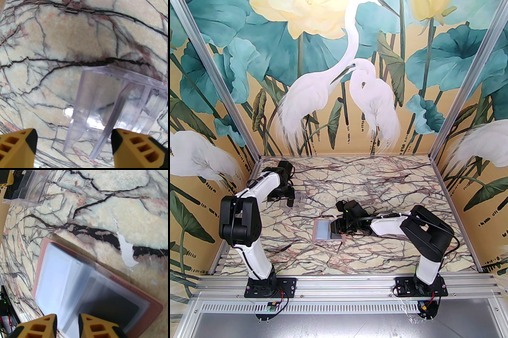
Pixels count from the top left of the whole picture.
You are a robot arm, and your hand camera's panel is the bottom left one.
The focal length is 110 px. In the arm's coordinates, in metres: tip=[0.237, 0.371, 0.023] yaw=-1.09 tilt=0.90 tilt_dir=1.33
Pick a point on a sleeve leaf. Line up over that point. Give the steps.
Sleeve leaf: at (75, 288)
Going straight down, the gripper lands at: (79, 305)
Error right in the image ~ -0.005 m
Error up in the image ~ 0.018 m
Image right, in the arm's axes = (cos(yaw), sin(yaw)) = (cos(-1.09), sin(-1.09)) = (0.462, -0.887)
Image up, in the arm's axes = (-sin(yaw), cos(yaw)) = (0.887, 0.462)
Move = error right * image right + error up * image up = -0.005 * (0.462, -0.887) + 0.018 * (0.887, 0.462) = (0.014, 0.013) m
Target = tip + move = (0.237, 0.371) + (0.014, 0.013) = (0.251, 0.384) m
Distance to move = sqrt(0.014**2 + 0.013**2) = 0.019 m
Lined up before the move (within 0.02 m)? 0.019 < 0.02, so yes
